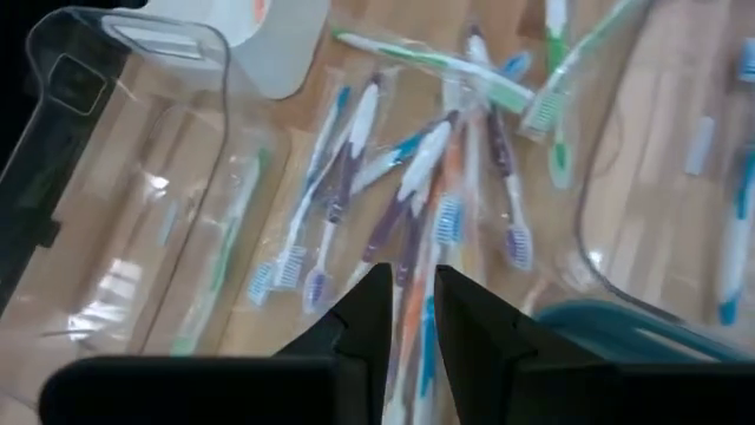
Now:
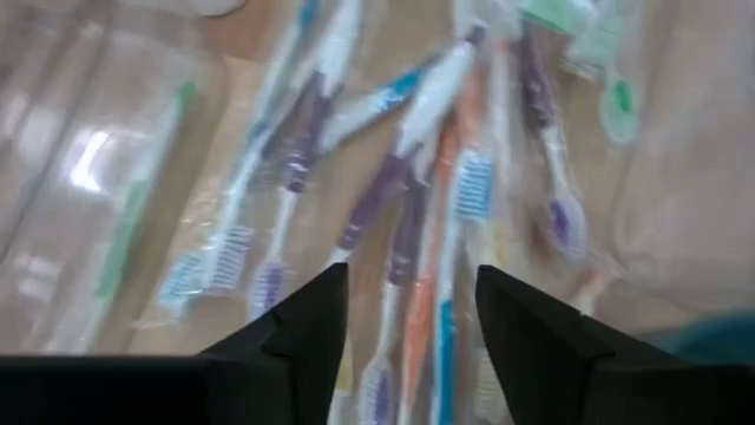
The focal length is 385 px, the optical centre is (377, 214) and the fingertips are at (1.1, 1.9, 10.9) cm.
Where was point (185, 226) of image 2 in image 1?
[263, 245]
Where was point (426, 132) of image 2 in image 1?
[419, 183]
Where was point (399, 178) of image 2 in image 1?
[401, 214]
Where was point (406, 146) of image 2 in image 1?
[404, 194]
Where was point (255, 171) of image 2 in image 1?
[307, 209]
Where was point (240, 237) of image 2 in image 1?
[297, 254]
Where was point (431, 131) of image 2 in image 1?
[423, 182]
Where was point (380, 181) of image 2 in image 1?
[389, 216]
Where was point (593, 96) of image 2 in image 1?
[544, 152]
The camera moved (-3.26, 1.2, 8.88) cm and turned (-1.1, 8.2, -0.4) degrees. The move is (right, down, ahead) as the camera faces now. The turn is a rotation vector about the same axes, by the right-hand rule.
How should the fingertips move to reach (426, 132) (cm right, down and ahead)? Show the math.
Same point in image 1: (419, 183)
Lens distortion: small
With the camera's turn undone = (419, 183) rotated by (1.1, -8.2, 0.4) degrees = (364, 176)
Shift in x = 364 − 426 = -62 px
Pixels from centre = 364 − 377 = -13 px
Depth = (focal length × move right − pixels from centre × move ahead) ÷ shift = (385 × (-3.26) − (-13) × 8.88) ÷ (-62) = (-1255.1 − (-115.44)) ÷ (-62) = -1139.66 ÷ (-62) = 18.4 cm
Right of the camera = (x − centre x) × depth ÷ focal length = (426 − 377) × 18.4 ÷ 385 = 2.3 cm
Down from the camera = (y − centre y) × depth ÷ focal length = (132 − 214) × 18.4 ÷ 385 = -3.9 cm
From the fingertips = (right, down, depth) − fingertips = (2.3, -3.9, 18.4) − (1.1, 1.9, 10.9) = (1.2, -5.8, 7.5) cm
Between the fingers? no
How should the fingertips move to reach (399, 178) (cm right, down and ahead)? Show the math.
Same point in image 1: (401, 214)
Lens distortion: small
With the camera's turn undone = (401, 214) rotated by (1.1, -8.2, 0.4) degrees = (346, 207)
Shift in x = 346 − 399 = -53 px
Pixels from centre = 346 − 377 = -31 px
Depth = (focal length × move right − pixels from centre × move ahead) ÷ shift = (385 × (-3.26) − (-31) × 8.88) ÷ (-53) = (-1255.1 − (-275.28)) ÷ (-53) = -979.82 ÷ (-53) = 18.5 cm
Right of the camera = (x − centre x) × depth ÷ focal length = (399 − 377) × 18.5 ÷ 385 = 1.1 cm
Down from the camera = (y − centre y) × depth ÷ focal length = (178 − 214) × 18.5 ÷ 385 = -1.7 cm
From the fingertips = (right, down, depth) − fingertips = (1.1, -1.7, 18.5) − (1.1, 1.9, 10.9) = (0.0, -3.6, 7.6) cm
Between the fingers? no
